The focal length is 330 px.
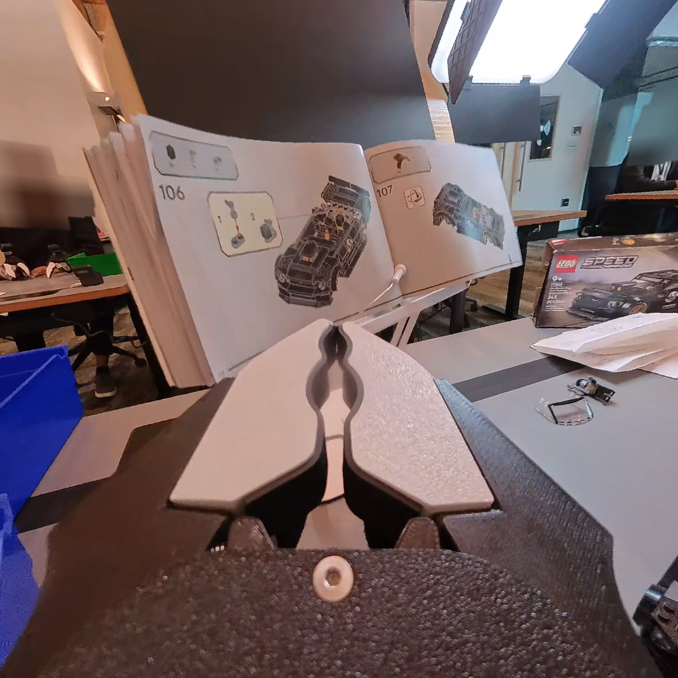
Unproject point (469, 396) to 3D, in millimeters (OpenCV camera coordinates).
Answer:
(169, 76, 432)

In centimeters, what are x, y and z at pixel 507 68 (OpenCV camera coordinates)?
(23.0, -36.8, 46.8)

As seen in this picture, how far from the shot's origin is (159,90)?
0.185 m

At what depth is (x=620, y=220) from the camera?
2986mm

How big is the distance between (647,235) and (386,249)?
518mm

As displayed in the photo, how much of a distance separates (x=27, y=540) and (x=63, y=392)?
0.618 ft

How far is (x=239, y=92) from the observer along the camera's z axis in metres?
0.211

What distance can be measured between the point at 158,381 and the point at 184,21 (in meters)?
1.938

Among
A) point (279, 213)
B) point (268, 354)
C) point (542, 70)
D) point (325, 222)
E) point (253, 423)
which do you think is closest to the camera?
point (253, 423)

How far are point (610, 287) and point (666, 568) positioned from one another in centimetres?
45.8

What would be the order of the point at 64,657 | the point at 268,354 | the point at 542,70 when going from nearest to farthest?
1. the point at 64,657
2. the point at 268,354
3. the point at 542,70

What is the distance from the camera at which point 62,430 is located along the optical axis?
0.414 m

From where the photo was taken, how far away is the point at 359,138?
0.281 meters

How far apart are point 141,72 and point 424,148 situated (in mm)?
204

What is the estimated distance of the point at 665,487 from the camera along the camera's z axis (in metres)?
0.282

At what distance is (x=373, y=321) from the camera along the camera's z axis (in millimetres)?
260

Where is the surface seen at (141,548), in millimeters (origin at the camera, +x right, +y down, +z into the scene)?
(-33, 35, 55)

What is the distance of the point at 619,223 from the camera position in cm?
299.4

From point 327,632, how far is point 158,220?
6.49 inches

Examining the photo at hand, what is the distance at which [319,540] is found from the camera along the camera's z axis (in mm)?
265

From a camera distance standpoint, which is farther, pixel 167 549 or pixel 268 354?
pixel 268 354

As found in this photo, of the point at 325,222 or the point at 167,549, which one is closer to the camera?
the point at 167,549

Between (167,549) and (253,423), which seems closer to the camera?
(167,549)
